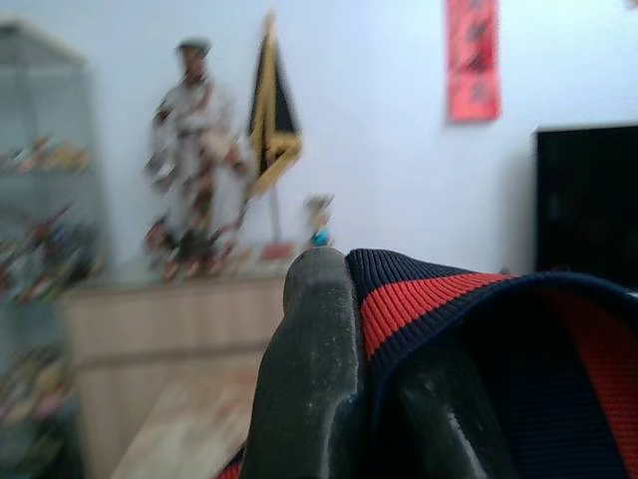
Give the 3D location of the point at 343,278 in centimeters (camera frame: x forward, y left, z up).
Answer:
(7.3, -0.4, -0.7)

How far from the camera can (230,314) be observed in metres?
0.947

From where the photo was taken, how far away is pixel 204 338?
95.2 centimetres

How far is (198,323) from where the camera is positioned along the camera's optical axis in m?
0.945

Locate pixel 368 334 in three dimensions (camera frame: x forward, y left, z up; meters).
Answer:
(0.061, -0.007, -0.014)

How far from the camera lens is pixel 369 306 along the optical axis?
6.6 cm

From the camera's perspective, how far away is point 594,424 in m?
0.067

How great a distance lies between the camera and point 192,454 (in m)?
0.571

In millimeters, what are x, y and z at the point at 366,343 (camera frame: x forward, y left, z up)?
(61, -6, -16)

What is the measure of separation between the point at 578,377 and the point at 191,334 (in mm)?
966

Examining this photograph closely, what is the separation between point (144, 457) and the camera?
0.574 m

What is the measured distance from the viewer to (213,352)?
3.147 feet

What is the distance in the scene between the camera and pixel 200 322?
37.19 inches
